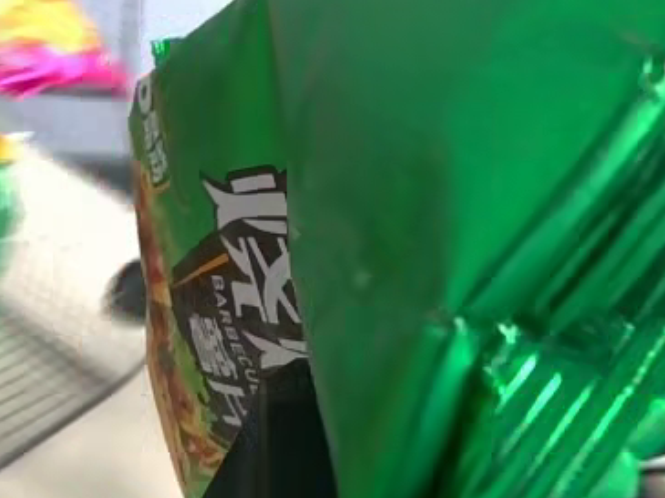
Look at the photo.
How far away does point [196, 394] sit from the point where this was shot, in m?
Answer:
0.142 meters.
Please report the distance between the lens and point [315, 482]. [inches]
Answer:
2.6 inches.
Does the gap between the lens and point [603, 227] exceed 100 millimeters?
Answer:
No.
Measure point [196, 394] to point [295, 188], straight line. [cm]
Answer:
7.7 centimeters.
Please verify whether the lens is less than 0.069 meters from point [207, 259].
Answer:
No.
